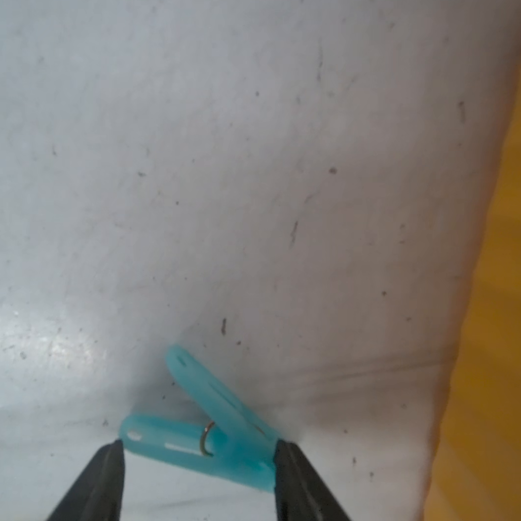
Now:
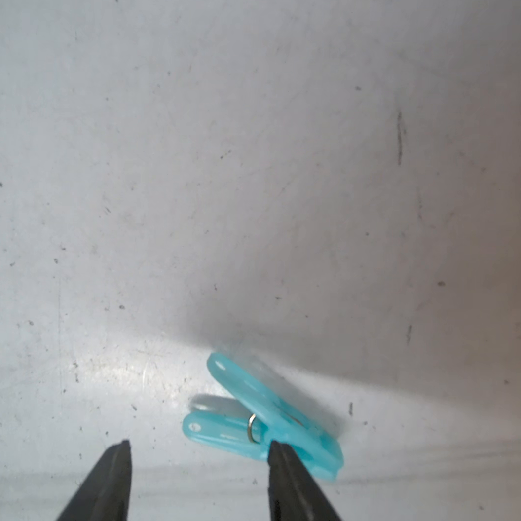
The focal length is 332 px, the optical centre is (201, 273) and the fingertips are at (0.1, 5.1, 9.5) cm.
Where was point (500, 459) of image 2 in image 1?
[366, 379]
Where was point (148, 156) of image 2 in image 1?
out of view
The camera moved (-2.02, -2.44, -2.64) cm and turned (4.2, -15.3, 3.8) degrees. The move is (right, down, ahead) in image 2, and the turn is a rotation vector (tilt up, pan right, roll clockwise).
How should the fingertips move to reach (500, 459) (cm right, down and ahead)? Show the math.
Same point in image 1: (366, 379)
Lens distortion: small, but non-square pixels can throw off triangulation
Estimated depth ≈ 11.1 cm
Right of the camera ≈ 10.1 cm
Down from the camera ≈ 5.8 cm
Offset = (right, down, depth) - fingertips = (10.1, 5.8, 11.1) - (0.1, 5.1, 9.5) = (10.0, 0.7, 1.6) cm
Would closing now pinch that exact spot? no
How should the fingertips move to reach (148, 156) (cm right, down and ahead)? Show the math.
Same point in image 1: out of view, so can't triangulate
Estimated depth ≈ 11.4 cm
Right of the camera ≈ -1.8 cm
Down from the camera ≈ -3.8 cm
Offset = (right, down, depth) - fingertips = (-1.8, -3.8, 11.4) - (0.1, 5.1, 9.5) = (-1.9, -8.9, 1.9) cm
Would closing now pinch that exact spot? no
